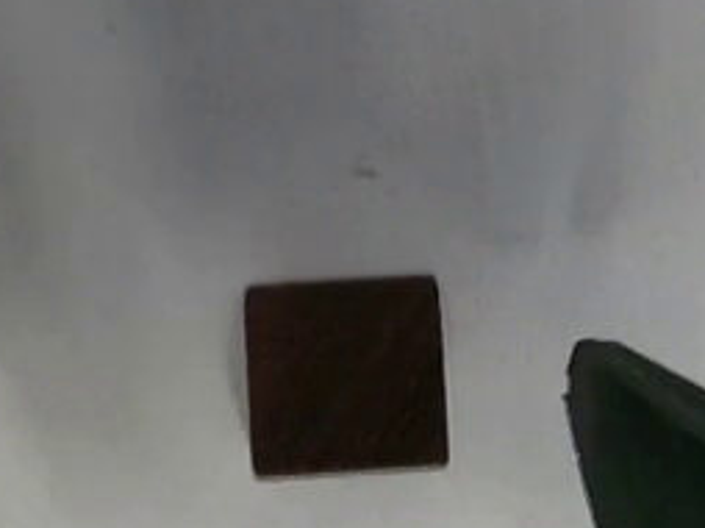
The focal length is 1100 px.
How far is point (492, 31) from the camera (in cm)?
13.8
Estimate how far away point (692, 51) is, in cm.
14.2
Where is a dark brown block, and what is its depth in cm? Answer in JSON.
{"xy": [348, 373], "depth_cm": 16.3}
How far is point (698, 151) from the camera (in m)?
0.153
